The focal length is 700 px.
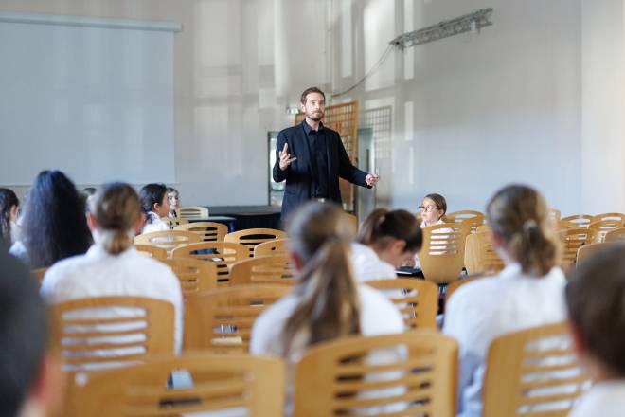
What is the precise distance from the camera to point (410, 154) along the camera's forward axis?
11.4 m

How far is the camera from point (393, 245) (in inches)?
103

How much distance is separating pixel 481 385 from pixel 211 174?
35.5ft

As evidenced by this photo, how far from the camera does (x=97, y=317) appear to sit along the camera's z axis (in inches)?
84.0

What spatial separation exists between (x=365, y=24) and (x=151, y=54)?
383cm

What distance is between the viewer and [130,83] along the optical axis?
11.7m

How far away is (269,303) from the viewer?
7.85 feet

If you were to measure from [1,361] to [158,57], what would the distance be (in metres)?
11.8

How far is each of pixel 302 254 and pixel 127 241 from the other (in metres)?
0.90

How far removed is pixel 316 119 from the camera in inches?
200

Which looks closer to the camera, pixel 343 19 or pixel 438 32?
pixel 438 32

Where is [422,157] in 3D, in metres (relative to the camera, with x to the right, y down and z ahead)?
(1.75, -0.80, 11.10)

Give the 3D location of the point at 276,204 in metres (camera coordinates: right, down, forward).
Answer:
(-0.66, -0.08, 12.97)

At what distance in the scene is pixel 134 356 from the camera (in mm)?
2018

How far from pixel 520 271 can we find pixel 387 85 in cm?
1022

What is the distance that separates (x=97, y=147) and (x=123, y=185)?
9.39 meters

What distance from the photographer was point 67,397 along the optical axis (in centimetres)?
181

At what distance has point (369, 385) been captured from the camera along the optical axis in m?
1.54

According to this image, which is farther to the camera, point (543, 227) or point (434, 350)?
point (543, 227)

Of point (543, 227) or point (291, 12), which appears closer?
point (543, 227)

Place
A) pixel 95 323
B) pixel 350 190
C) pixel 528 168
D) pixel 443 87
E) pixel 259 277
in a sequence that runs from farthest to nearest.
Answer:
pixel 350 190 > pixel 443 87 > pixel 528 168 > pixel 259 277 > pixel 95 323

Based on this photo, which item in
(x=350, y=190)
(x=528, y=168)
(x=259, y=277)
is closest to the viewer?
(x=259, y=277)

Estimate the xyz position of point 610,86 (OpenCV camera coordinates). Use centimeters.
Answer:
(328, -134, 771)
